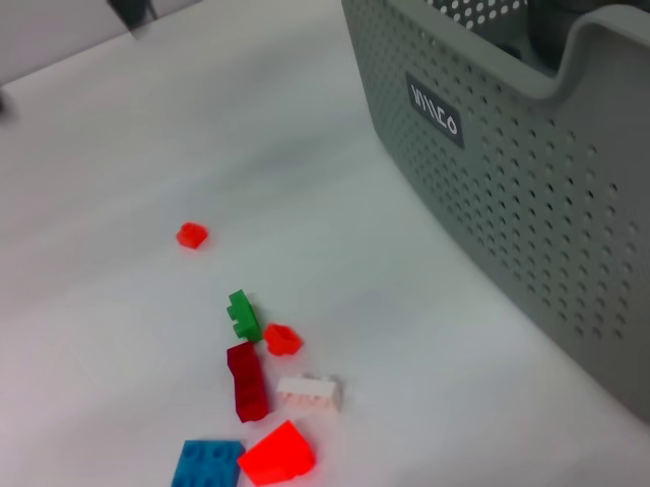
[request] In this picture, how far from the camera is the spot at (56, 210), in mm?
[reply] 515 mm
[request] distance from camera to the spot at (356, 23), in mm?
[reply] 367 mm
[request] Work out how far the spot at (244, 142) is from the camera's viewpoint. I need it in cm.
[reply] 51.1 cm
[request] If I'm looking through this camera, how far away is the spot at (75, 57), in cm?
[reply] 73.2 cm
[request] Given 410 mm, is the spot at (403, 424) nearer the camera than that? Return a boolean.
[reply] true
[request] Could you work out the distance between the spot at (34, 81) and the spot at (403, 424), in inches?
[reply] 24.6 in
